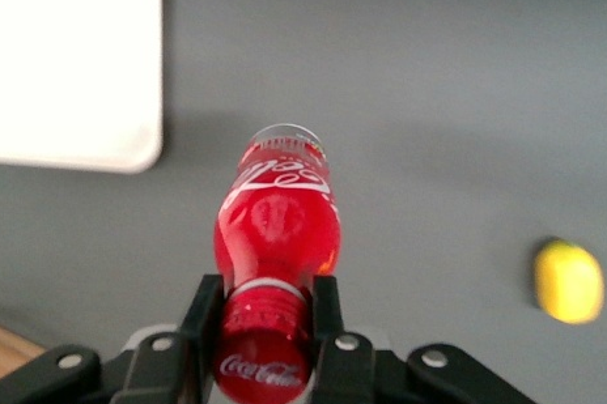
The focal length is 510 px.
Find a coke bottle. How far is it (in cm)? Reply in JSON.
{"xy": [276, 229], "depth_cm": 16.8}
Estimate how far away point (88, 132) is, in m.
0.470
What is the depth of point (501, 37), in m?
0.440
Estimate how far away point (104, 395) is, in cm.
8.4
